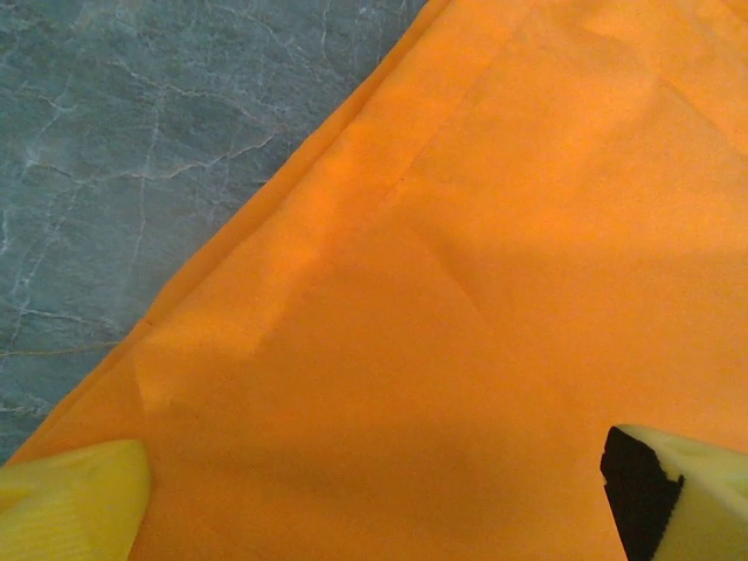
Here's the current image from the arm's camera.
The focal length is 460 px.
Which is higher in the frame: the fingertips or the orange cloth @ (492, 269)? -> the orange cloth @ (492, 269)
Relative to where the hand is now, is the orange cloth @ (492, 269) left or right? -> right
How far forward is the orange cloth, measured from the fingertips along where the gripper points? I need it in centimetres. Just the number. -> 5.1
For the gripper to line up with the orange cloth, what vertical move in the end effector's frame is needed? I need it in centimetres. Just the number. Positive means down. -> -1.8
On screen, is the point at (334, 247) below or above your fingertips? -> above
